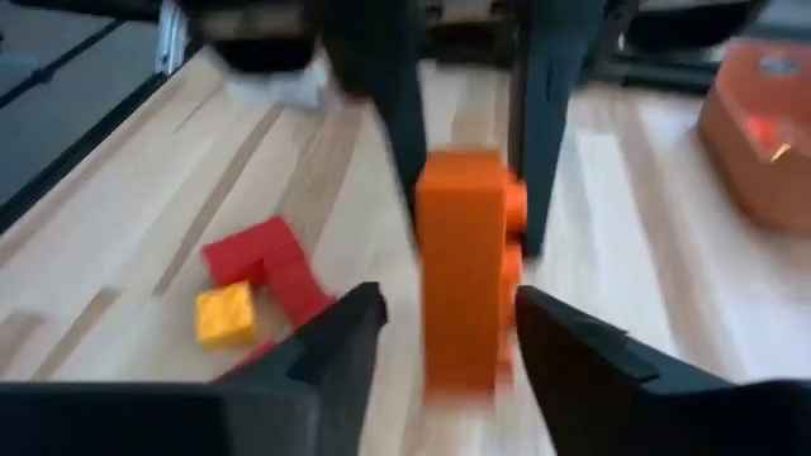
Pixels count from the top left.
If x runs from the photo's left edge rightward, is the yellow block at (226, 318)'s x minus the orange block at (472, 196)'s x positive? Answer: no
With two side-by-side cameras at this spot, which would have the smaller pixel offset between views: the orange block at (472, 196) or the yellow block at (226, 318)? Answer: the yellow block
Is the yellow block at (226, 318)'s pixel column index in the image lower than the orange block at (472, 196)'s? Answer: yes
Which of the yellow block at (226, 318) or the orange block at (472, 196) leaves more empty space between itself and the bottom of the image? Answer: the orange block
